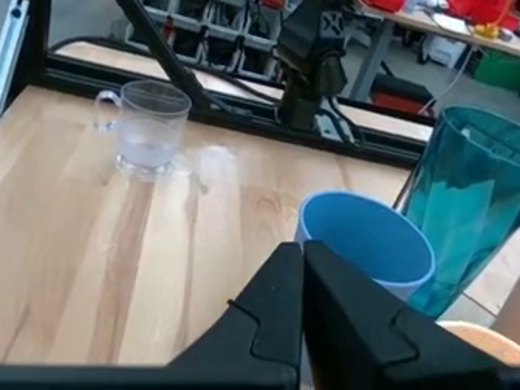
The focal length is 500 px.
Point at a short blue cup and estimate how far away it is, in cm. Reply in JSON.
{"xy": [366, 232], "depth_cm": 32.2}
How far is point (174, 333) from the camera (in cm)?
37.8
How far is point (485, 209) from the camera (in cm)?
33.0
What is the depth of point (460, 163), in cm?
32.7
